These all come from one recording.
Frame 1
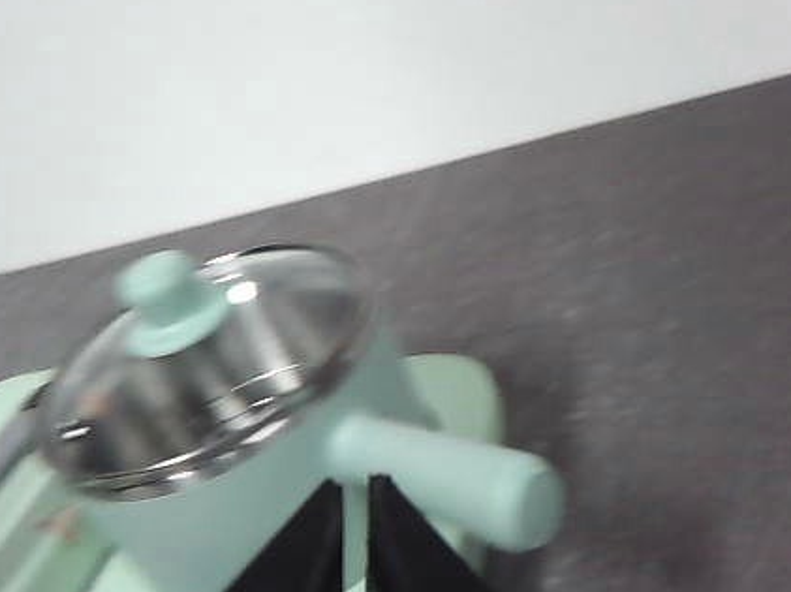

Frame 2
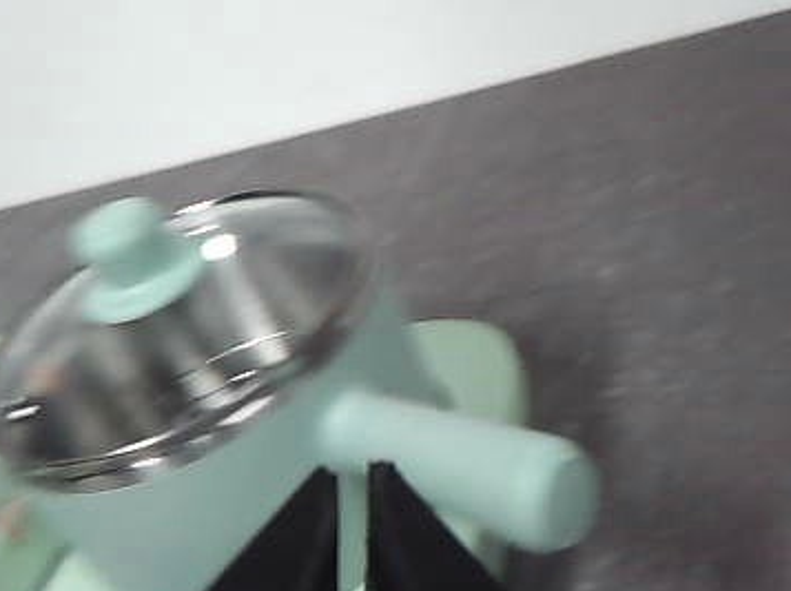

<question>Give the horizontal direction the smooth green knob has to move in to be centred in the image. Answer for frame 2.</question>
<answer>right</answer>
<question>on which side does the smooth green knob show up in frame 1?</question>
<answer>left</answer>
